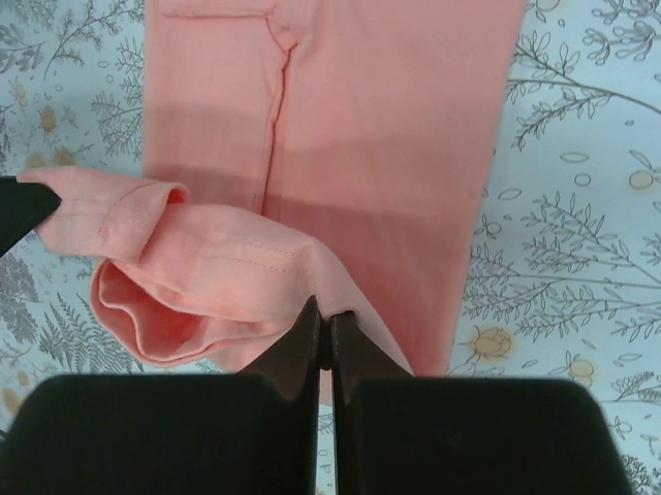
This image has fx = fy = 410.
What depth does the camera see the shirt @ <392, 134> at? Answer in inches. Around 8.4 in
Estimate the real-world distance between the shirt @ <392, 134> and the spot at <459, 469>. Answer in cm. Around 20.0 cm
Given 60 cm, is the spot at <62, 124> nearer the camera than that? Yes
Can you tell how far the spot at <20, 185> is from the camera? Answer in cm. Around 17.9 cm
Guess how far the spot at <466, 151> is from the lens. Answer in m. Around 0.203 m
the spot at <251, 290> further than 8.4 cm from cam Yes
